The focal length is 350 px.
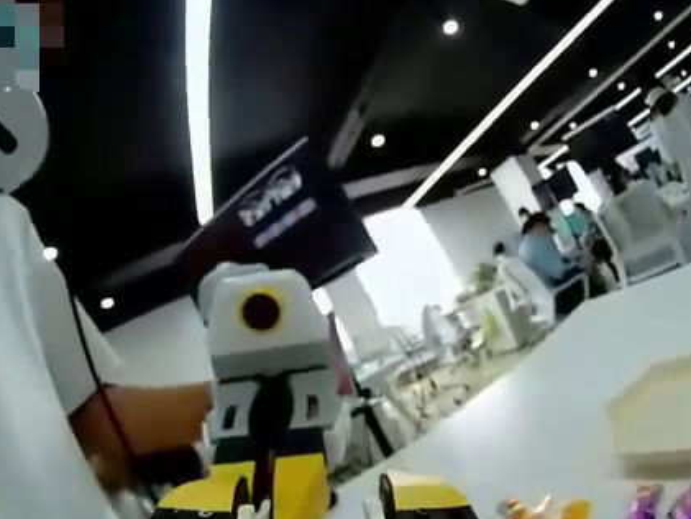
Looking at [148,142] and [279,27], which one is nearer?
[279,27]

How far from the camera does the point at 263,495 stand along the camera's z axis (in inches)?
4.41

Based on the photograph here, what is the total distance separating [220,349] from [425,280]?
17.591ft

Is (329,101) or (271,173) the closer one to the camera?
(271,173)

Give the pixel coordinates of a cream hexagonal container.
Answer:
[678,411]

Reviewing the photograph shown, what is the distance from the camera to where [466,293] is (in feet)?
14.366

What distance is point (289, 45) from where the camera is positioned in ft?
7.199

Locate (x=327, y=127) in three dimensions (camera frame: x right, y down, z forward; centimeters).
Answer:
(-16.5, -139.4, 346.2)

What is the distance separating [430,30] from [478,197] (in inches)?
161.30

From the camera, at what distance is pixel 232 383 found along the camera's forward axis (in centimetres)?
20.0

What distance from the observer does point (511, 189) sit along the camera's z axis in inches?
226.70

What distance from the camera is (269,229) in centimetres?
91.1

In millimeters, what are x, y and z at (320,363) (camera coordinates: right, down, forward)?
(-15, 64, 207)

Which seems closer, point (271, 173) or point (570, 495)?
point (570, 495)

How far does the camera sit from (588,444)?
1.045 ft

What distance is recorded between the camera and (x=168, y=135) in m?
2.394

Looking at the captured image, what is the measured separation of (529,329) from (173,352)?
4.415 metres

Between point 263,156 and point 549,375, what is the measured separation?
10.907ft
